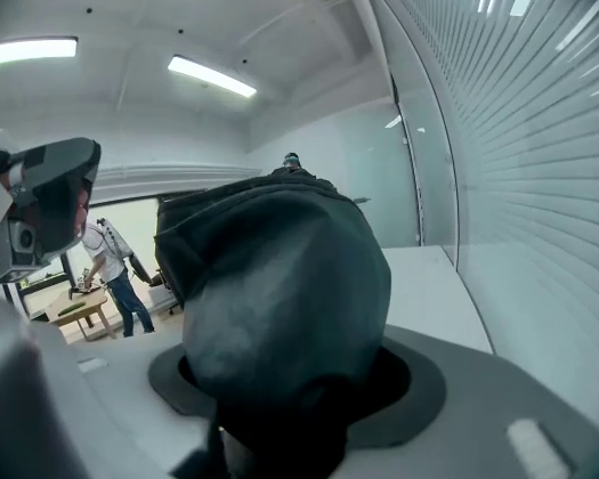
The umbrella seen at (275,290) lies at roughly 0.08 m from the camera.
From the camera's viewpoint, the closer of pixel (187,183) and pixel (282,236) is pixel (282,236).
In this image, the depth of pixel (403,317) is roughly 0.41 m.
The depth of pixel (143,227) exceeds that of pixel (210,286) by 2.23 m.
